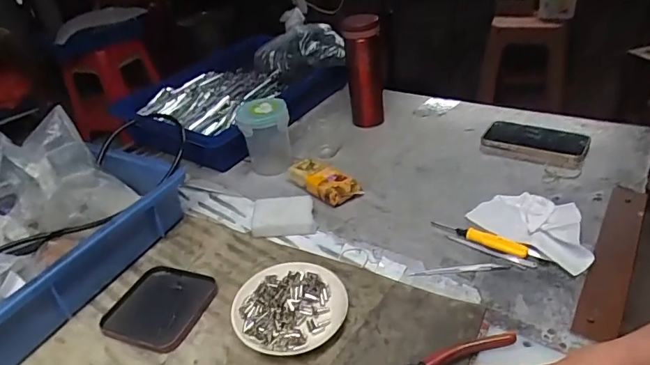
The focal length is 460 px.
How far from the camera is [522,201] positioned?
56.8cm

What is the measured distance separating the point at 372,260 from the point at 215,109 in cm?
37.7

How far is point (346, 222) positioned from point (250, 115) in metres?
0.20

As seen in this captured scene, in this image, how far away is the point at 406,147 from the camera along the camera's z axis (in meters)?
0.71

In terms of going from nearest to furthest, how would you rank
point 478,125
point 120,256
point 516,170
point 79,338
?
point 79,338
point 120,256
point 516,170
point 478,125

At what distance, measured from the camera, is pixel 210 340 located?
473 millimetres

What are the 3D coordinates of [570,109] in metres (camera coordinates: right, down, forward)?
(0.778, -0.234, 1.447)

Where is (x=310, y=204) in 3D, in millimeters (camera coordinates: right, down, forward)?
(-20, 30, 614)

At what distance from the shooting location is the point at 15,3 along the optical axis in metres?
1.80

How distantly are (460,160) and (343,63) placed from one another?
11.82 inches

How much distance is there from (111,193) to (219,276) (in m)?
0.20

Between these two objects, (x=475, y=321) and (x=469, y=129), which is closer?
(x=475, y=321)

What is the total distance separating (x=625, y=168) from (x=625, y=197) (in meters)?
0.07

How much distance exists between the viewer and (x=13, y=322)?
448 mm

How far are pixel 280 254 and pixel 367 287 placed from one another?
125 mm

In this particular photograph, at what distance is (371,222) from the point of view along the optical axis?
0.60m

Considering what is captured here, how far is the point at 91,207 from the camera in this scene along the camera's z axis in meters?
0.58

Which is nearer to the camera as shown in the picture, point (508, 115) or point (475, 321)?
point (475, 321)

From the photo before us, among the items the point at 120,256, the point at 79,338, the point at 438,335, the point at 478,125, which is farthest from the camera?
the point at 478,125

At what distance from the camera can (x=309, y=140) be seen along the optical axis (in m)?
0.78

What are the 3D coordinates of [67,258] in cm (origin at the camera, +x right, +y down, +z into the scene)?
(-27.1, 8.1, 48.1)

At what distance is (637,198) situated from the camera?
54.2cm

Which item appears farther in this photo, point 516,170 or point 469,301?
point 516,170
